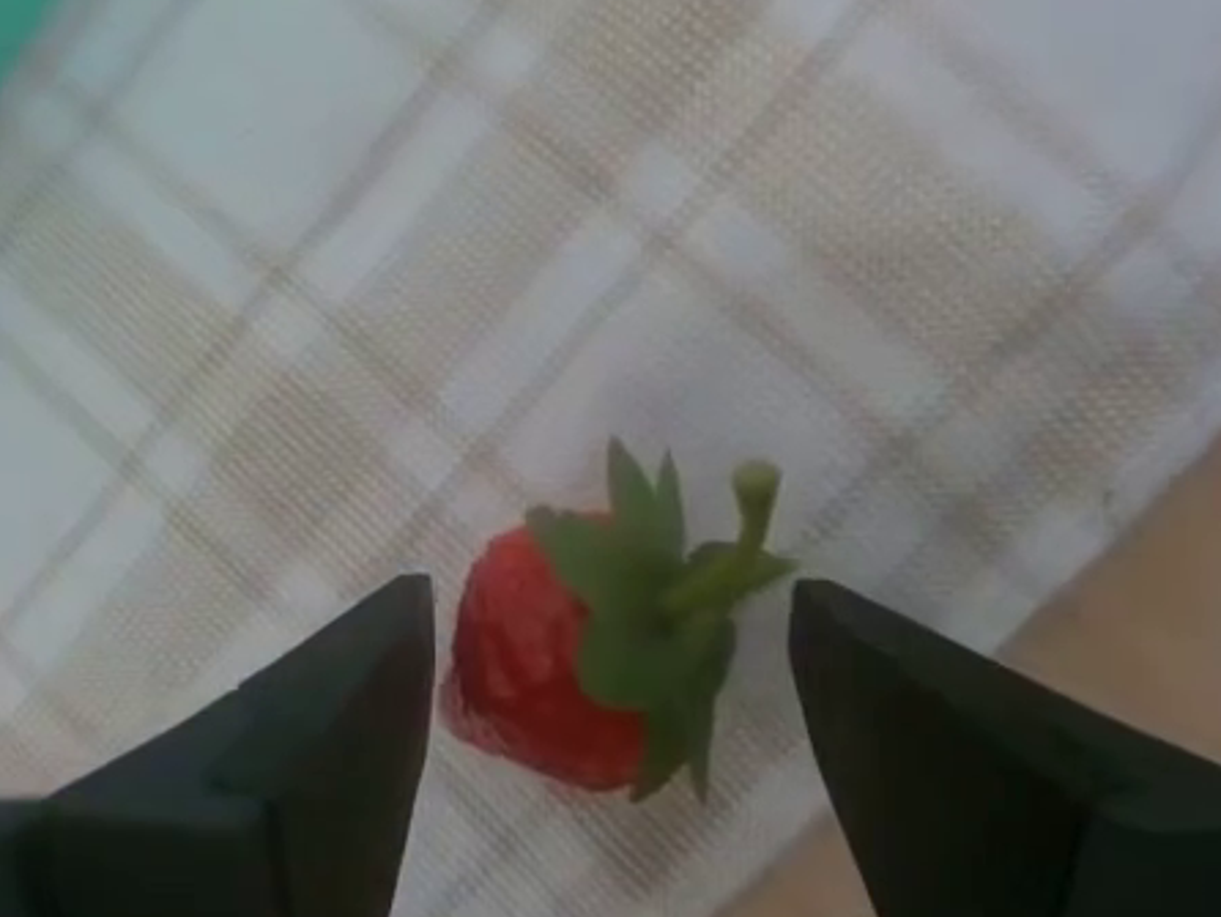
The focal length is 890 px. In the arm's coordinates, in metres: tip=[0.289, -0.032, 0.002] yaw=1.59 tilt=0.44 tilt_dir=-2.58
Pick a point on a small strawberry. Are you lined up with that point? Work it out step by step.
Small strawberry: at (587, 661)
Spot straight below the gripper: (625, 631)
Gap right in the picture ≈ -0.003 m
Gap up in the picture ≈ -0.002 m
Picture right, in the arm's axes = (cos(yaw), sin(yaw)) = (cos(1.59), sin(1.59)) = (-0.019, 1.000)
Picture up, in the arm's axes = (-sin(yaw), cos(yaw)) = (-1.000, -0.019)
Move = gap right · picture right + gap up · picture up = -0.003 · (-0.019, 1.000) + (-0.002) · (-1.000, -0.019) = (0.002, -0.003) m
New position = tip + move = (0.289, -0.032) + (0.002, -0.003) = (0.291, -0.035) m
Length of the move = √(0.002² + (-0.003)²) = 0.004 m
Lined up (within 0.02 m)? 0.004 < 0.02, so yes
